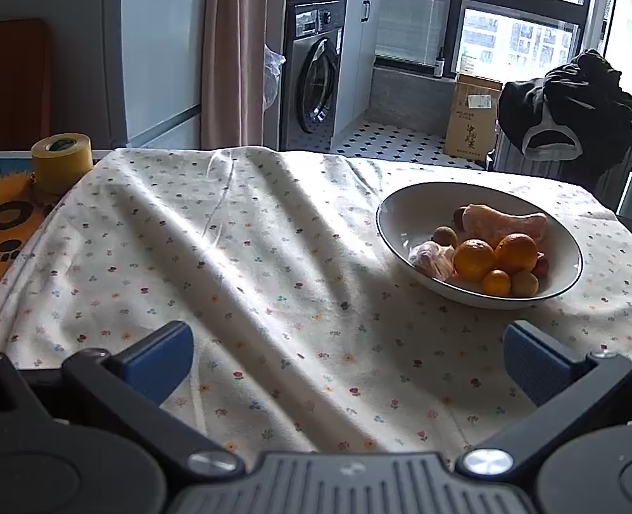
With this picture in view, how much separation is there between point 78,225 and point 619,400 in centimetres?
47.4

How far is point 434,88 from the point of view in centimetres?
265.9

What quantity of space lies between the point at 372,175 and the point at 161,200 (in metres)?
0.26

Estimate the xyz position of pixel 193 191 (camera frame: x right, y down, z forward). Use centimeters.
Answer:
(-14.3, -7.4, 53.1)

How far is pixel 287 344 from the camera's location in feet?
1.11

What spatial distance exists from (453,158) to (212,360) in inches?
95.03

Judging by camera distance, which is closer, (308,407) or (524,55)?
(308,407)

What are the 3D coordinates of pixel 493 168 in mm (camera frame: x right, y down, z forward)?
(565, -276, 1409)

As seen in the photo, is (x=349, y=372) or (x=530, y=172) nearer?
(x=349, y=372)

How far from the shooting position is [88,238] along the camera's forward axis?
426 mm

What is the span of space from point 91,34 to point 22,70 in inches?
7.47

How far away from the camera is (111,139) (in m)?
1.01

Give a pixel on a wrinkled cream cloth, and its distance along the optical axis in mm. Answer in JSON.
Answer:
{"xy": [242, 246], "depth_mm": 446}

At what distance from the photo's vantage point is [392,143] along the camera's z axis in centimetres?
262.8

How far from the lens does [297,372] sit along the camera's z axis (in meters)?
0.32

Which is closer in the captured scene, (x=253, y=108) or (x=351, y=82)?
(x=253, y=108)

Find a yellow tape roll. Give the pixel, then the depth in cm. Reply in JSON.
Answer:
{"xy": [61, 162], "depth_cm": 49.1}

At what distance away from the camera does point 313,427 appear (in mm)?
286

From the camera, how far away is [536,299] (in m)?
0.34
